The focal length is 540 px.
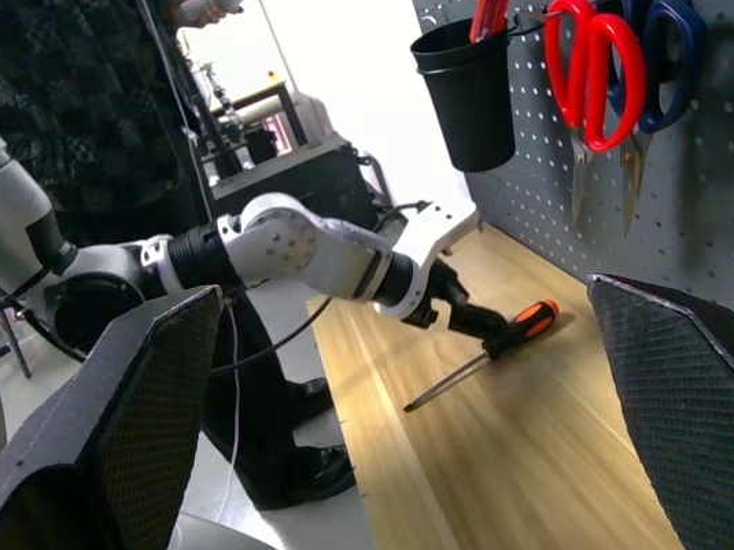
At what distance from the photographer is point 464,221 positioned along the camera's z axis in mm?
485

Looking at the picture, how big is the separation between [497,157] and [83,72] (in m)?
0.691

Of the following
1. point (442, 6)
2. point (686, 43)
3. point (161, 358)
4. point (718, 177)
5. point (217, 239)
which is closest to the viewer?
point (161, 358)

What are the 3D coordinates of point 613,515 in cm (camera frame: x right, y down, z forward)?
(15.7, 15.3, 34.5)

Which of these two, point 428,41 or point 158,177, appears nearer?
point 428,41

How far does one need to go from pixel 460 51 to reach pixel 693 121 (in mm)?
179

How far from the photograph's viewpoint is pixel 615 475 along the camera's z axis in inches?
14.53

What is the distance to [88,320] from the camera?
1.296ft

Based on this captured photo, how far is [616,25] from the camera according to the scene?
0.278 metres

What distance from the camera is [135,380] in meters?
0.066

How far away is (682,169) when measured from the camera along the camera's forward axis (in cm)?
35.0

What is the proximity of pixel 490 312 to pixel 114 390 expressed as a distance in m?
0.473

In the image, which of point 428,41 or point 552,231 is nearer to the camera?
point 428,41

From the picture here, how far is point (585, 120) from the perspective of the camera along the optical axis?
0.336 meters

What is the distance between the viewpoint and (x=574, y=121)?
0.343 meters

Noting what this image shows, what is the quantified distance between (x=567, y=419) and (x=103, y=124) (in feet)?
2.631

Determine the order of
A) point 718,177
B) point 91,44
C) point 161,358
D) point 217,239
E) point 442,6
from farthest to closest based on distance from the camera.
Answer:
1. point 91,44
2. point 442,6
3. point 217,239
4. point 718,177
5. point 161,358

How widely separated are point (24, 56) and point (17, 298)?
1.958ft

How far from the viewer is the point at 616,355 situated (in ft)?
0.311

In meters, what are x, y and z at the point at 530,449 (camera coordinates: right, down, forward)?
(0.125, 0.133, 0.415)

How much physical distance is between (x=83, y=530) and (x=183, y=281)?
368 millimetres

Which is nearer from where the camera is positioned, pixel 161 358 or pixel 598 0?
pixel 161 358

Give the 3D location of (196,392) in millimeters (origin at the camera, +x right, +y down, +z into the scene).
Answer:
(-27, 19, 87)
